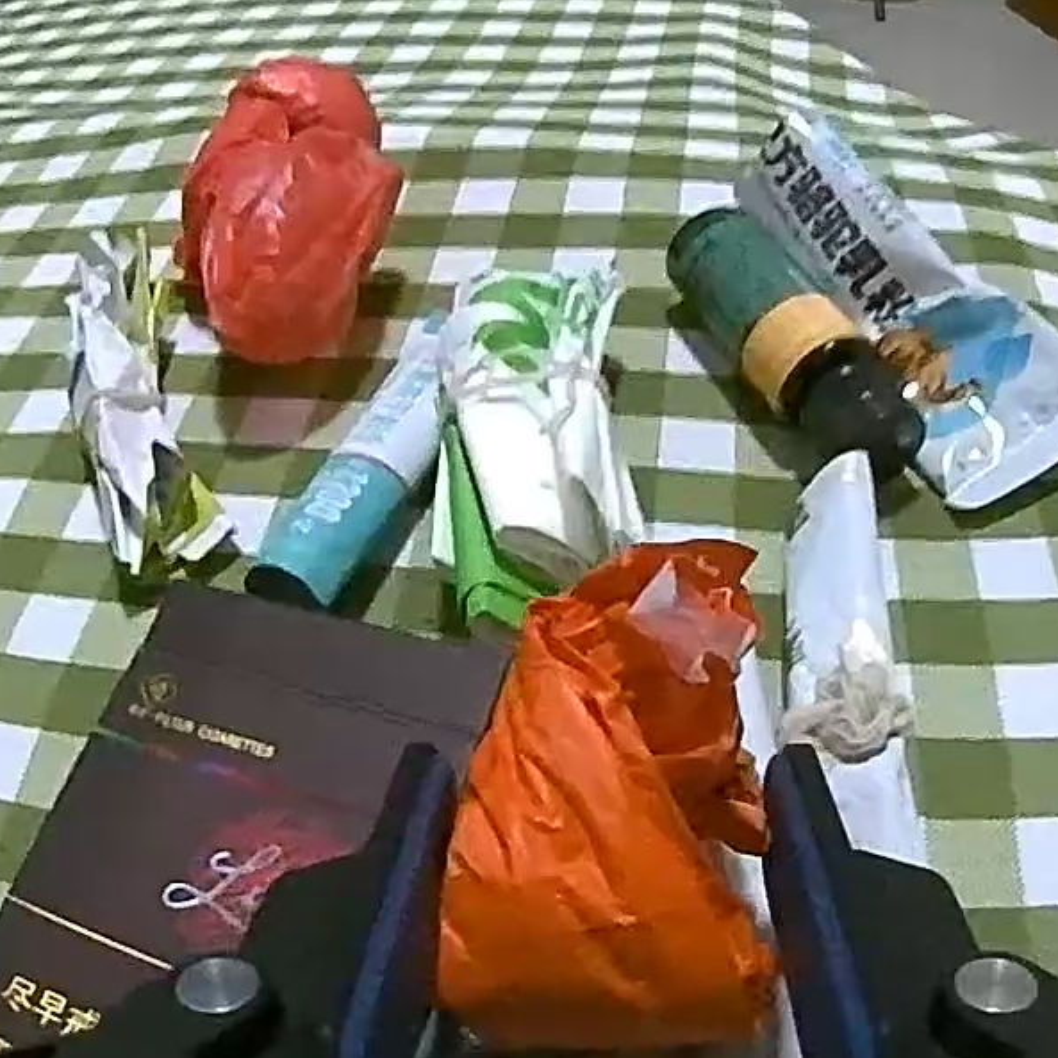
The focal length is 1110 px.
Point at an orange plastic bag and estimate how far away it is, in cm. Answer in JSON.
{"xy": [596, 921], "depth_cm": 10.0}
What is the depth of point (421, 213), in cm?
26.4
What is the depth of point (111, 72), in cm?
38.6
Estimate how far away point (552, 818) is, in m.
0.10
